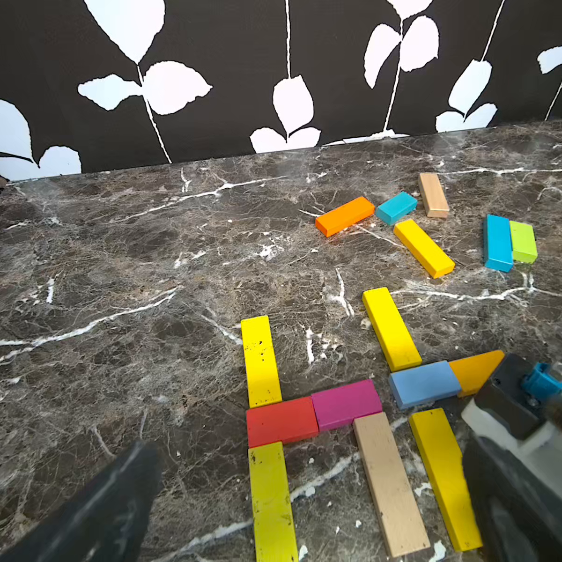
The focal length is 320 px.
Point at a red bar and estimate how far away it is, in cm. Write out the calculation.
Location: (284, 422)
Opposite edges: (247, 429), (316, 416)
Size in pixels = √((316 − 247)² + (429 − 416)²) = 70 px
Real size ≈ 5.9 cm
Distance = focal length × real size ÷ size in pixels = 320 × 5.9 ÷ 70 = 27.0 cm
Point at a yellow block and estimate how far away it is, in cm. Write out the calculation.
Location: (394, 336)
Opposite edges: (375, 289), (407, 367)
Size in pixels = √((407 − 375)² + (367 − 289)²) = 84 px
Real size ≈ 9.0 cm
Distance = focal length × real size ÷ size in pixels = 320 × 9.0 ÷ 84 = 34.3 cm
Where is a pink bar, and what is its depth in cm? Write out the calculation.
Location: (347, 403)
Opposite edges: (315, 413), (378, 396)
Size in pixels = √((378 − 315)² + (413 − 396)²) = 65 px
Real size ≈ 5.9 cm
Distance = focal length × real size ÷ size in pixels = 320 × 5.9 ÷ 65 = 29.0 cm
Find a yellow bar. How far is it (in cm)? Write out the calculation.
Location: (272, 510)
Opposite edges: (252, 504), (290, 501)
Size in pixels = √((290 − 252)² + (504 − 501)²) = 38 px
Real size ≈ 2.8 cm
Distance = focal length × real size ÷ size in pixels = 320 × 2.8 ÷ 38 = 23.6 cm
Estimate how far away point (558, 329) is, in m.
0.353
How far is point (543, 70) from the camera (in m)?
0.643
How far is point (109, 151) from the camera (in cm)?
55.7
